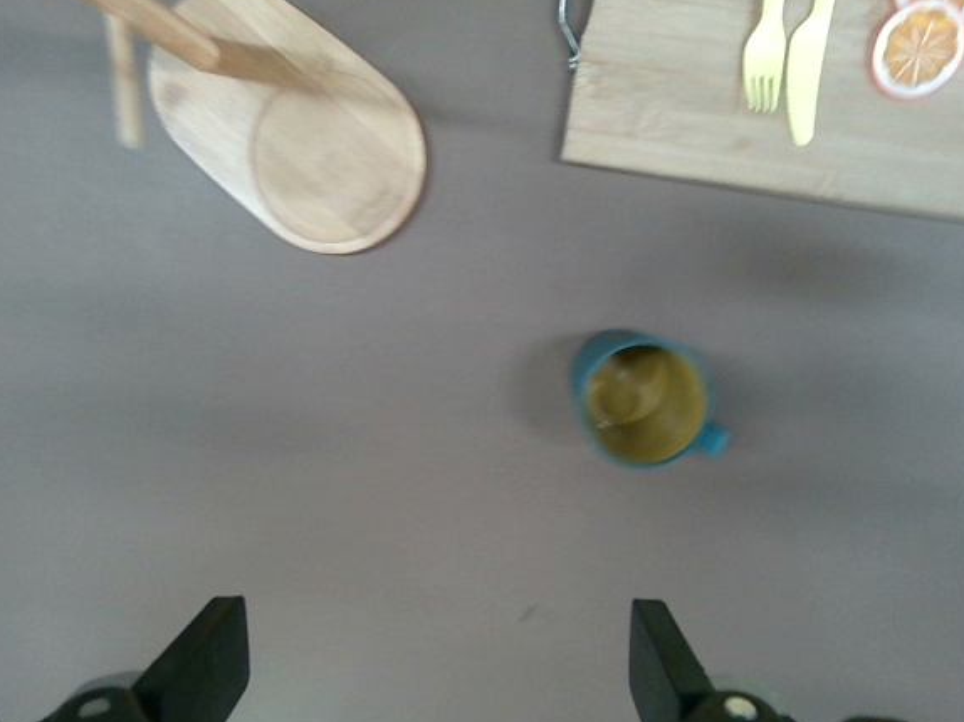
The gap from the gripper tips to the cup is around 14.4 inches.
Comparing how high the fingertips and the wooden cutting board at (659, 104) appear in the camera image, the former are lower.
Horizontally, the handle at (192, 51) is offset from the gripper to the left.
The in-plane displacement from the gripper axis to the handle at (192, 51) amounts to 7.3 inches left and 10.5 inches up.
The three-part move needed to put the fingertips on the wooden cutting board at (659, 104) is 5.3 inches right, 9.2 inches up and 12.0 inches forward.
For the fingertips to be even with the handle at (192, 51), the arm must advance 11.7 inches.
